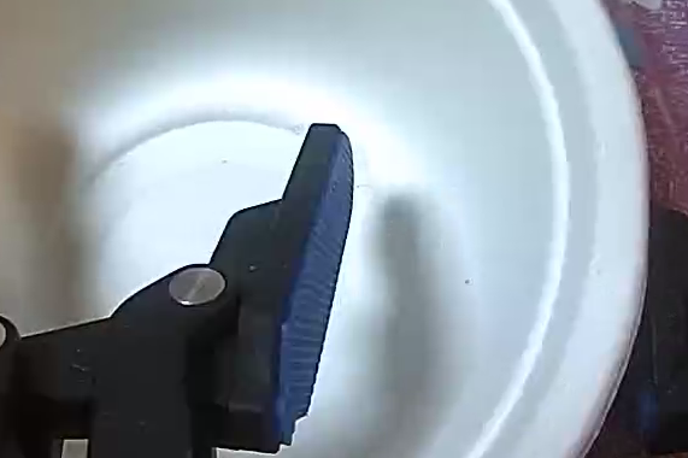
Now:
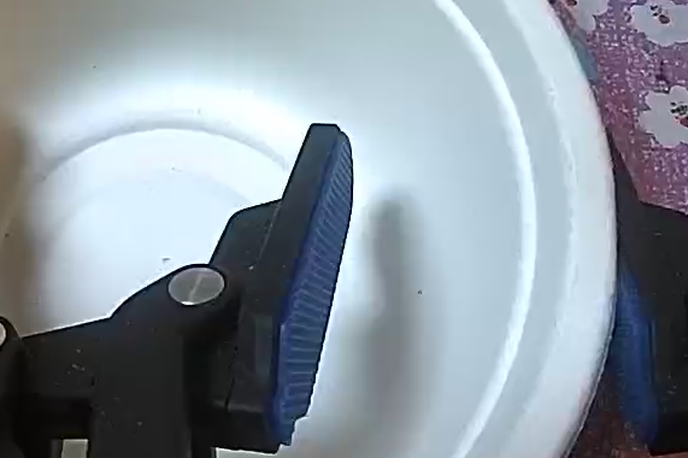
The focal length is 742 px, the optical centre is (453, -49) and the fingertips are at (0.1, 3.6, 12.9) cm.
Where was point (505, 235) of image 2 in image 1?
[537, 230]
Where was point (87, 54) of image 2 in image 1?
[135, 51]
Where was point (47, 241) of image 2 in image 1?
[97, 240]
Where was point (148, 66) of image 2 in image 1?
[197, 60]
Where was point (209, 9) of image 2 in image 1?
out of view
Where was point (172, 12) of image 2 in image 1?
[221, 4]
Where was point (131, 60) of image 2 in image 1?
[180, 55]
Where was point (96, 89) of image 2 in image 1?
[145, 85]
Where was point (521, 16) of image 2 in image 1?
out of view
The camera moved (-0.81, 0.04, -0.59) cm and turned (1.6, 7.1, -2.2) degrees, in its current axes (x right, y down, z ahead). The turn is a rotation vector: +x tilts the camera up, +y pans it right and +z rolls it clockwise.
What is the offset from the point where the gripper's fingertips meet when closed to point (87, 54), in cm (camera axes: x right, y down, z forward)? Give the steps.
Same point in image 1: (135, 51)
Lens distortion: too large to triangulate
Depth by eye ≈ 14.5 cm
Right of the camera ≈ -7.9 cm
Down from the camera ≈ 2.2 cm
Offset = (right, down, depth) - fingertips = (-7.9, 2.2, 14.5) - (0.1, 3.6, 12.9) = (-8.0, -1.4, 1.6) cm
Is that point where the fingertips would close? no
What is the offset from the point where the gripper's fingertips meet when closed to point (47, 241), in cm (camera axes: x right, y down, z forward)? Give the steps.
Same point in image 1: (97, 240)
Lens distortion: too large to triangulate
Depth by eye ≈ 12.8 cm
Right of the camera ≈ -8.4 cm
Down from the camera ≈ 6.0 cm
Offset = (right, down, depth) - fingertips = (-8.4, 6.0, 12.8) - (0.1, 3.6, 12.9) = (-8.5, 2.4, -0.1) cm
Is that point where the fingertips would close? no
